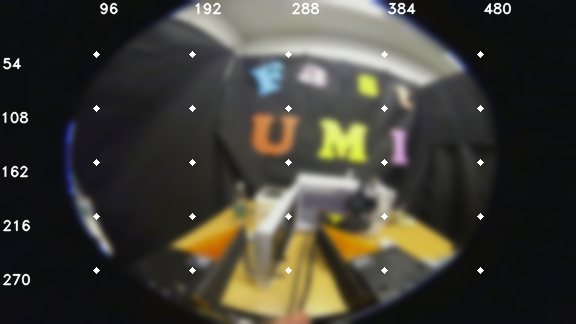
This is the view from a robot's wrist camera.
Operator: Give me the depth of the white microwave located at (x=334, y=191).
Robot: ~0.459 m
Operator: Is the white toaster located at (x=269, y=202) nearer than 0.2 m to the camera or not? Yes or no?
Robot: no
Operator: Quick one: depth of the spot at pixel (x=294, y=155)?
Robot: ~0.881 m
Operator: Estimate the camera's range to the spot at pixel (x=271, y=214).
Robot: ~0.232 m
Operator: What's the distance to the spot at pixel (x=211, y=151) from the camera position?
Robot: ~0.824 m
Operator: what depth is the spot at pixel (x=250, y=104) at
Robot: ~0.872 m
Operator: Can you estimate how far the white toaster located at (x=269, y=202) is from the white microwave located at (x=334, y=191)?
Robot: ~0.235 m
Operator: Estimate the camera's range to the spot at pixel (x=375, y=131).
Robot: ~0.839 m
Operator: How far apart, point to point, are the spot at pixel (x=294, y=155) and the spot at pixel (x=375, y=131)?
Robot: ~0.599 m
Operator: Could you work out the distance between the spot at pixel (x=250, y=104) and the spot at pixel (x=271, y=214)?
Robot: ~0.876 m
